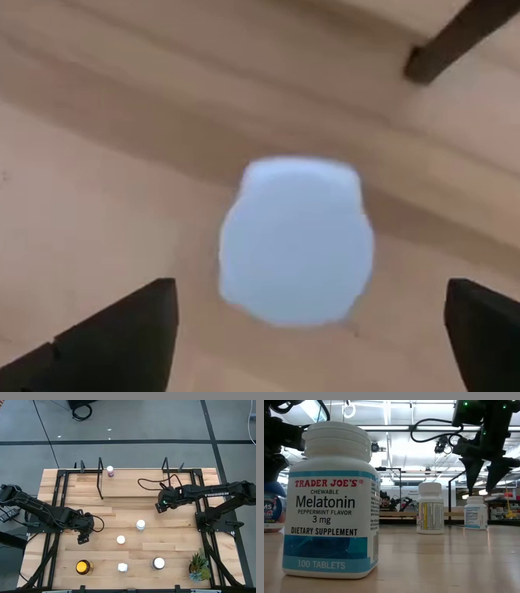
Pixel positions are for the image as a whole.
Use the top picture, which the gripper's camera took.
[INFO] gap fingertips the white-capped bottle at x=295, y=241 (inches): 0.8
